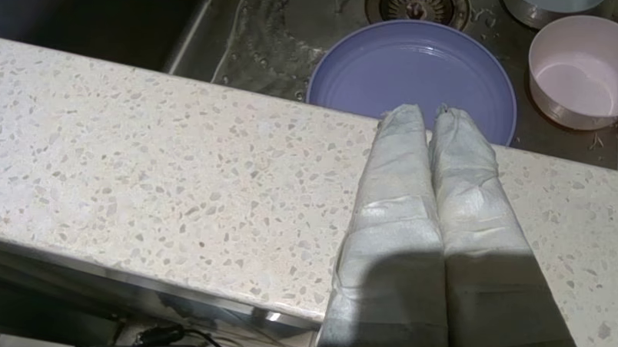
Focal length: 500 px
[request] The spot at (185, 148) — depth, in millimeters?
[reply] 241 mm
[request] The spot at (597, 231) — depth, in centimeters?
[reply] 20 cm
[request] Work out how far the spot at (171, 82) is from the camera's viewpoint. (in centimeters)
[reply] 26 cm
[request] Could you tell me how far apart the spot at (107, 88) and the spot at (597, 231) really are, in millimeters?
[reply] 242 mm
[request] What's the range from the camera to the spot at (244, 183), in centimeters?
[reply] 23 cm
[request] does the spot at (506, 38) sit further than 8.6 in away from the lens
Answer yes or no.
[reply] yes
